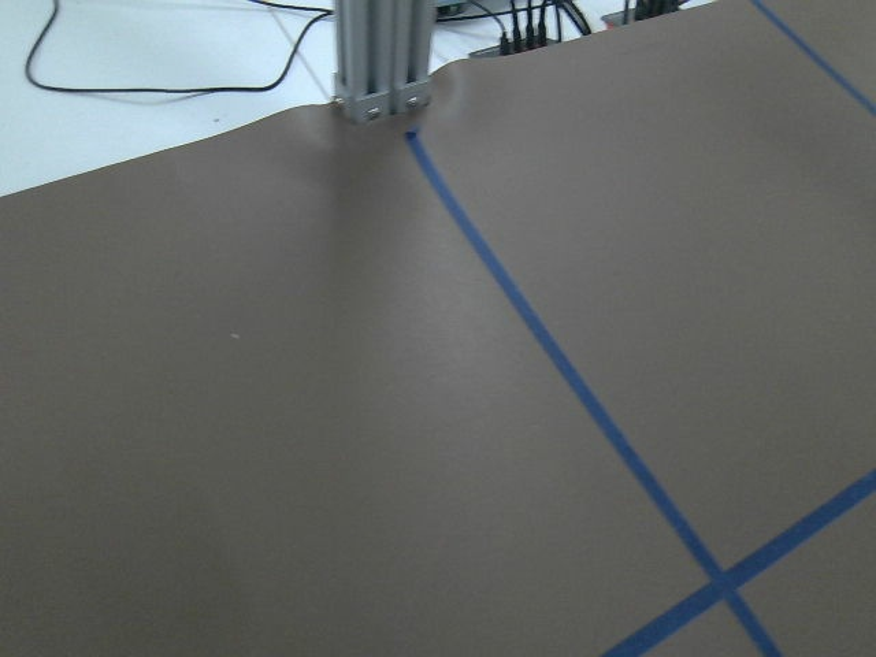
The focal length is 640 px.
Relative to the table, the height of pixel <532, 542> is 0.0 cm.
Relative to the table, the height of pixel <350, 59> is 4.6 cm.
